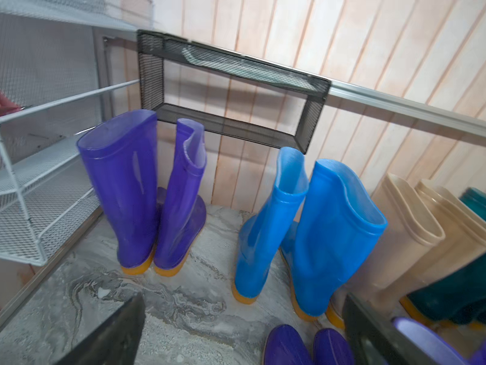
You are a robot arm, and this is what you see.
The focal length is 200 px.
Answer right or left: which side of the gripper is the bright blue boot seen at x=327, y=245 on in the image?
right
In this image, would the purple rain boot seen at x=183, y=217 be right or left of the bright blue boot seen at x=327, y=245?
left
